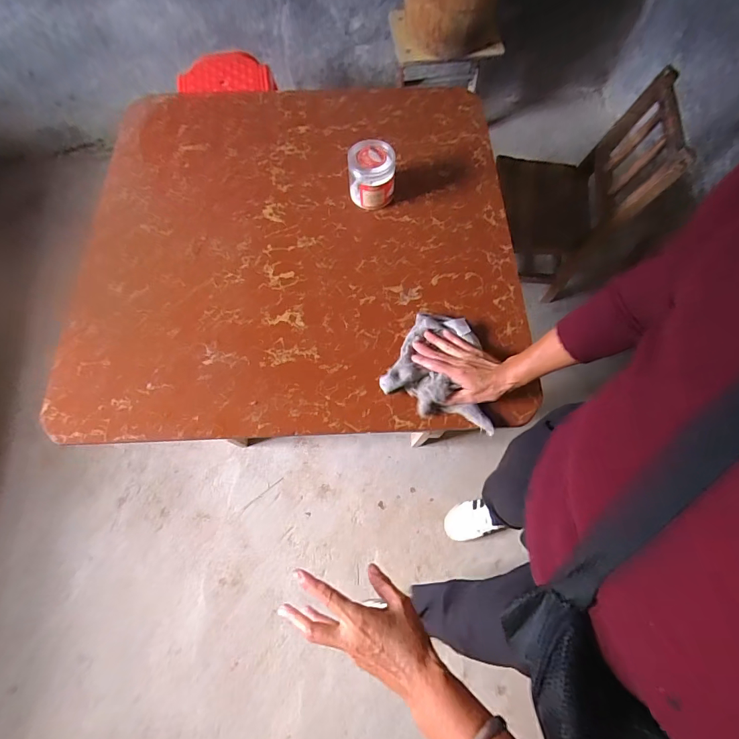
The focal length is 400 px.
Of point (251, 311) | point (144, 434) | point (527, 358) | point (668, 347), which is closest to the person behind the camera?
point (668, 347)

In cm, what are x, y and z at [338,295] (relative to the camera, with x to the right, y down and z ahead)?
(-5.4, -13.3, 70.6)

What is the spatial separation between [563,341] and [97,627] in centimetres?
133.3

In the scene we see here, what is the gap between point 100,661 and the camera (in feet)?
3.407

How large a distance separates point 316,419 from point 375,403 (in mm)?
96

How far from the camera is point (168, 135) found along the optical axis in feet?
2.814

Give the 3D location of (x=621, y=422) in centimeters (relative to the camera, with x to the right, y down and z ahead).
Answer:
(16.0, 3.3, 25.0)

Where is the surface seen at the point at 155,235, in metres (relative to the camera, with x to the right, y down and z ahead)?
(-0.405, -0.255, 0.751)

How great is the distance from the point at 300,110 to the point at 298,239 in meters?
0.335

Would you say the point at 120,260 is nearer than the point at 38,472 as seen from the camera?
Yes

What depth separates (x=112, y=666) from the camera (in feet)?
3.404

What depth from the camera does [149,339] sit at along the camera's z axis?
0.678 m

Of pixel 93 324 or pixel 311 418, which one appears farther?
pixel 93 324

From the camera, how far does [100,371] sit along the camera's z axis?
66.1 centimetres

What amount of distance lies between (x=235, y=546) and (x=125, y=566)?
0.998 feet

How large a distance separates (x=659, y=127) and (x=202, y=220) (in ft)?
3.526

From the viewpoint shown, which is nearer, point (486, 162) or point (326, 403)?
point (326, 403)

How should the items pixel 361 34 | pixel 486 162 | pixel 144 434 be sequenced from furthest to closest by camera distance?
pixel 361 34 → pixel 486 162 → pixel 144 434

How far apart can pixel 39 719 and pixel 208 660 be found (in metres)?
0.407

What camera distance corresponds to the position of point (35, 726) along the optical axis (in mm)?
982

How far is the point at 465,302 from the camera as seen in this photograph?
0.699 metres

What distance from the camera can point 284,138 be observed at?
32.56 inches

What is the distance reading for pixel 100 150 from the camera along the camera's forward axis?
5.372 ft
